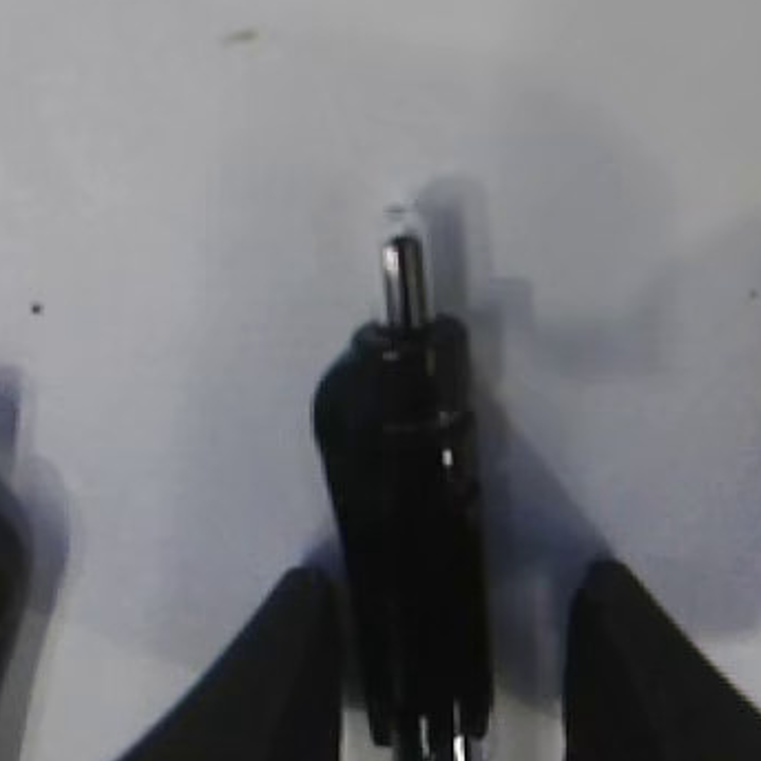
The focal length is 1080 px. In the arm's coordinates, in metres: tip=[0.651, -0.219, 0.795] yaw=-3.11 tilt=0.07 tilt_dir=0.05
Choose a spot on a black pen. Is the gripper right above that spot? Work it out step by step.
Black pen: at (421, 613)
Where the gripper would land: (447, 597)
Gap right in the image ≈ -0.002 m
Gap up in the image ≈ 0.005 m
Image right, in the arm's axes = (cos(yaw), sin(yaw)) = (cos(-3.11), sin(-3.11)) = (-1.000, -0.032)
Image up, in the arm's axes = (-sin(yaw), cos(yaw)) = (0.032, -1.000)
Move = gap right · image right + gap up · image up = -0.002 · (-1.000, -0.032) + 0.005 · (0.032, -1.000) = (0.002, -0.005) m
New position = tip + move = (0.651, -0.219) + (0.002, -0.005) = (0.653, -0.224) m
Length of the move = √(0.002² + (-0.005)²) = 0.005 m
Lined up (within 0.02 m)? 0.005 < 0.02, so yes
